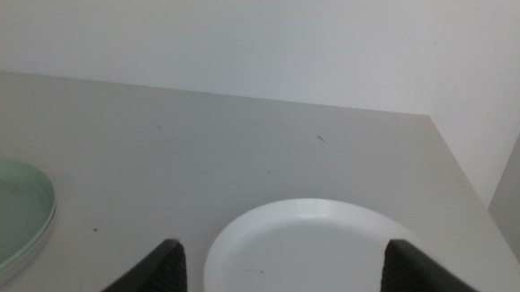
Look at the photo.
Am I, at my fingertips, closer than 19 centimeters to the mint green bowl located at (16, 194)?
no
